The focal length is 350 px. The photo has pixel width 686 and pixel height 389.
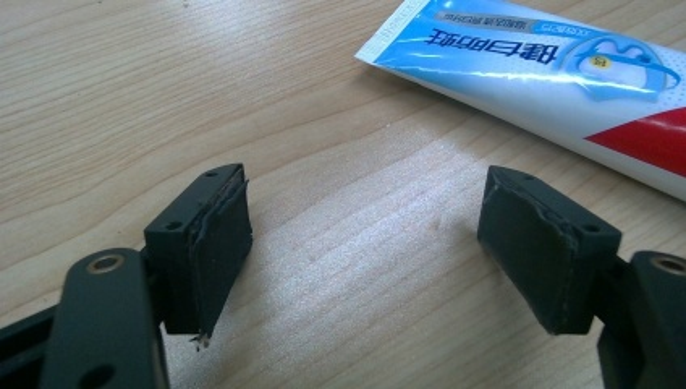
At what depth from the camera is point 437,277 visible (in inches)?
4.03

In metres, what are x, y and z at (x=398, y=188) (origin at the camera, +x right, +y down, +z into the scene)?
(0.018, -0.002, 0.114)

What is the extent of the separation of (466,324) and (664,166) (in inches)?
2.84

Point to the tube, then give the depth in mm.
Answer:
(550, 73), 106 mm

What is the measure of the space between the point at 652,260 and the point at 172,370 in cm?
10.9

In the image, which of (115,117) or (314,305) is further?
(115,117)

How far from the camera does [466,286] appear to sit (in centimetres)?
10.2

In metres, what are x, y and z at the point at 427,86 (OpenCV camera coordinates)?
(0.029, -0.037, 0.121)

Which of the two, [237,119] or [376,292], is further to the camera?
[237,119]

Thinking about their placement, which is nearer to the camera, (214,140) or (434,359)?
(434,359)

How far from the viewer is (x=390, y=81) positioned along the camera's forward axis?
0.13m

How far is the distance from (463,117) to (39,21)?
0.572ft

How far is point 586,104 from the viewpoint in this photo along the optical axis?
102 millimetres

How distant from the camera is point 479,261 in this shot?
4.13 inches

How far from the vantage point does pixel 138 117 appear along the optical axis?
0.406 feet

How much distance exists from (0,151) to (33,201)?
0.03 m

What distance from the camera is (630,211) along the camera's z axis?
0.11 meters

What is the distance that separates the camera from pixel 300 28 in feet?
0.48
